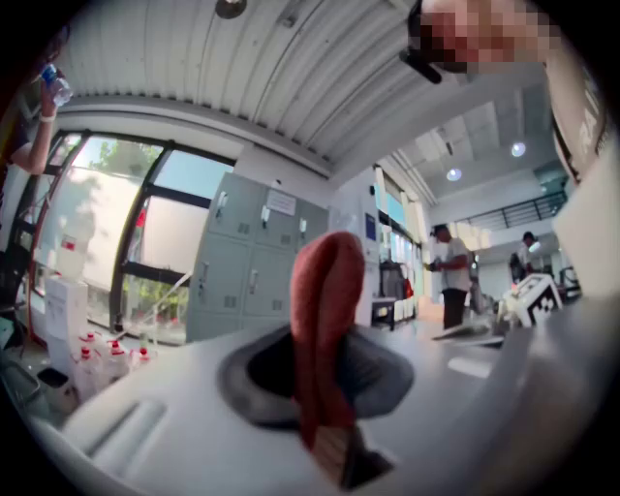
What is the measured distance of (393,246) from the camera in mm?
3252

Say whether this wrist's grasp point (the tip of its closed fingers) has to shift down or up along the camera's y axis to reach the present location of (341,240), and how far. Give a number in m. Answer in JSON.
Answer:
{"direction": "up", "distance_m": 0.058}

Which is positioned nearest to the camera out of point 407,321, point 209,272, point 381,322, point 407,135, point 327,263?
point 327,263

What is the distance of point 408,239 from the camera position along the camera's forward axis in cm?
389.4

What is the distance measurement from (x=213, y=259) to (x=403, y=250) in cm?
416.7

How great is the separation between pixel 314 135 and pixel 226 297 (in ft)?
6.361

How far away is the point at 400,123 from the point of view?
1040mm

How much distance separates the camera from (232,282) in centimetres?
76.8

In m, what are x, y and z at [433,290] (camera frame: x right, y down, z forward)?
(3.882, 1.343, 3.746)

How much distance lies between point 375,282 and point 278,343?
246.0 cm

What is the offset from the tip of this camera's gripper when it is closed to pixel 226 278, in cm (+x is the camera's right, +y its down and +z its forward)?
(-49.2, 12.1, 64.3)

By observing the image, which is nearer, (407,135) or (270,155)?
(407,135)

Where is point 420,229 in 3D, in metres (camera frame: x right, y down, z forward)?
(4.108, -0.710, 4.701)

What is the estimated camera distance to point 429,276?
3961 mm

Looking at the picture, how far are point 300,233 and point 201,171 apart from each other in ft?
4.873

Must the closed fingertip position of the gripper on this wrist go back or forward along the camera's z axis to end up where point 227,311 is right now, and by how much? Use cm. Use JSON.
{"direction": "forward", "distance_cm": 61.1}

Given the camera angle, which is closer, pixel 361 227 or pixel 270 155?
pixel 270 155

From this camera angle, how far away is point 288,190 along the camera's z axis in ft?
5.293

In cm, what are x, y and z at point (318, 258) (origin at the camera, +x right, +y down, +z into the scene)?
(0.4, 0.6, 8.4)

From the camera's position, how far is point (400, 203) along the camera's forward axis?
13.997ft

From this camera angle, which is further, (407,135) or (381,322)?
(381,322)

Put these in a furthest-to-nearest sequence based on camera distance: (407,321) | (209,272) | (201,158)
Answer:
(407,321), (201,158), (209,272)

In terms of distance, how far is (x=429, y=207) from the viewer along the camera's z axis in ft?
17.483

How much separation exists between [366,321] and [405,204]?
478.0 centimetres

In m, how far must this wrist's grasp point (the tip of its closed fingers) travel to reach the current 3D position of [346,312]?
0.040

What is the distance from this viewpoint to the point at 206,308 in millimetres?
664

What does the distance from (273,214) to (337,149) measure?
4.821 feet
